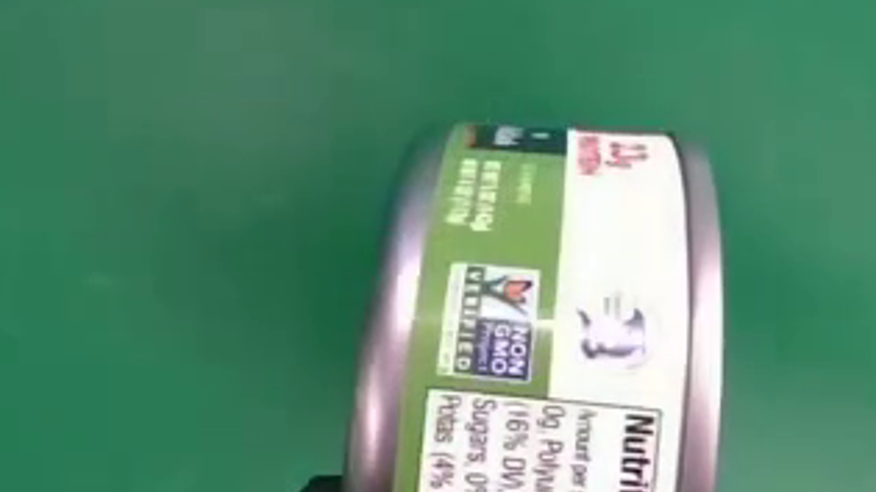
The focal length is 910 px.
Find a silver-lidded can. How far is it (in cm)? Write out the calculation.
Pixel: (540, 365)
Opposite edges: (352, 433), (712, 473)
Apparent span = √((712 − 352)² + (473 − 433)²) = 362 px
Physical span ≈ 3.4 cm
Distance from the camera = focal length × physical span / apparent span = 910 × 3.4 / 362 = 8.5 cm
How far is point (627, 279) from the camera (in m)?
0.088
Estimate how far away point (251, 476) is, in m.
0.188
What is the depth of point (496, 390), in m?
0.084
